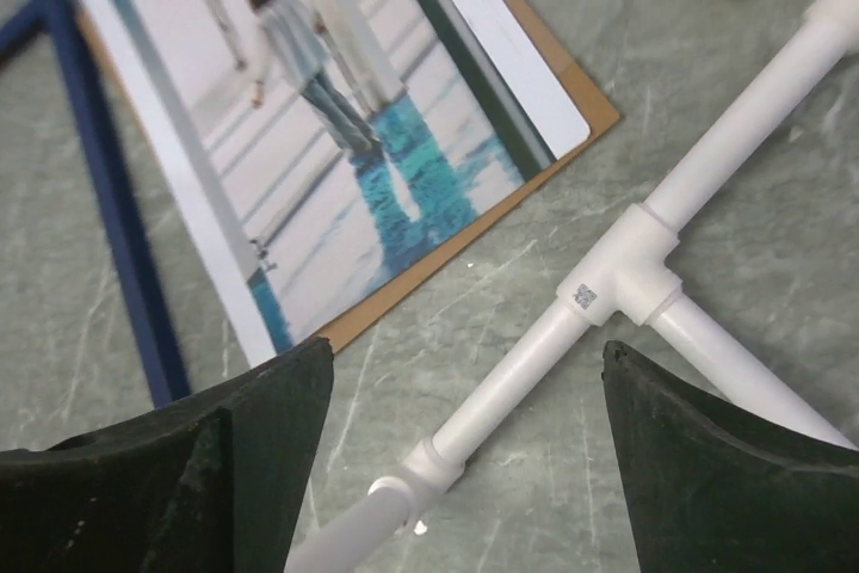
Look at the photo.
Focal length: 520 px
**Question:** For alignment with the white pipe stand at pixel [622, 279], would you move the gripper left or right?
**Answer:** Right, no doubt.

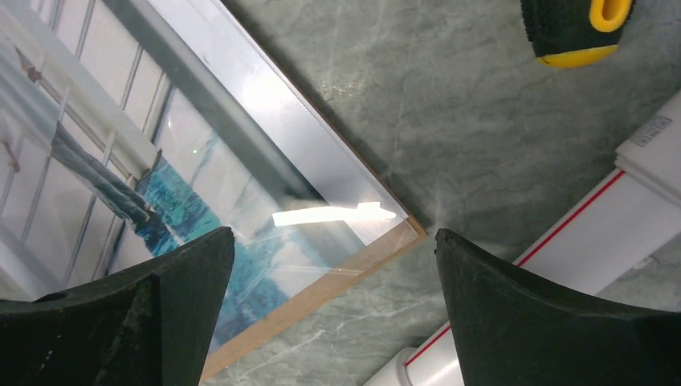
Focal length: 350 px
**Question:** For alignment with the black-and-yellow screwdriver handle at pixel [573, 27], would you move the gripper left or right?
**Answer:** Right, no doubt.

